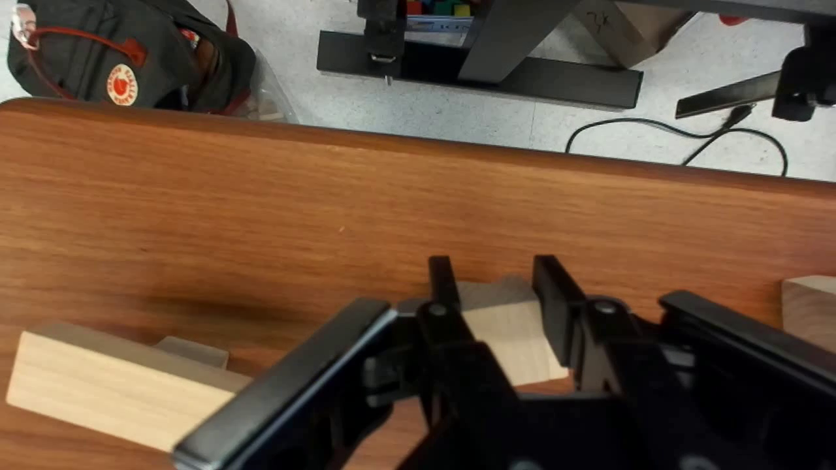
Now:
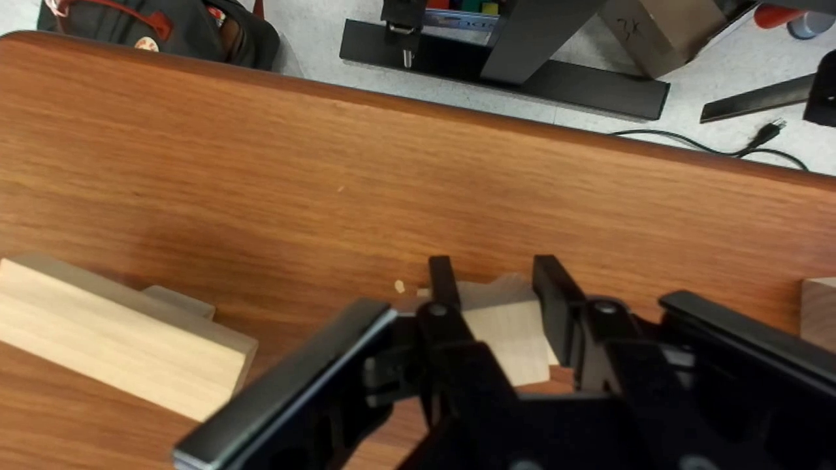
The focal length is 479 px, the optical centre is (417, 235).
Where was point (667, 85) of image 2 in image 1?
[641, 73]
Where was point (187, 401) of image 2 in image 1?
hidden
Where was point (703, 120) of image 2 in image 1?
[678, 114]
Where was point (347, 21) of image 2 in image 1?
[322, 32]
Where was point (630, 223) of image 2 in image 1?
[618, 240]
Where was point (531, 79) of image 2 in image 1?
[508, 78]
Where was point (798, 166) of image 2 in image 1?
[773, 146]
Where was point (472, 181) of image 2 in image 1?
[466, 213]
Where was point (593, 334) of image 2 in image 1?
on the gripper
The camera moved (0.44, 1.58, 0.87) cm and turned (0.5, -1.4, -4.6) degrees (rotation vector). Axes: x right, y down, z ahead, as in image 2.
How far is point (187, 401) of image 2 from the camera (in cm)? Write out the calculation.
Match in image 1: hidden, so can't triangulate
Depth ≈ 15.6 cm
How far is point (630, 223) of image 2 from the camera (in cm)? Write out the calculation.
Match in image 1: (618, 240)
Lens distortion: small
Corrected for the turn = (618, 240) rotated by (-0.5, 1.4, 4.6) degrees = (631, 261)
Disparity in y = 261 - 223 = 38 px
Pixels from centre = 261 - 235 = 26 px
Depth = (focal length × move down - pixels from centre × move ahead) / disparity = (479 × 1.58 - 26 × 0.87) / 38 = (756.82 - 22.62) / 38 = 734.2 / 38 = 19.3 cm
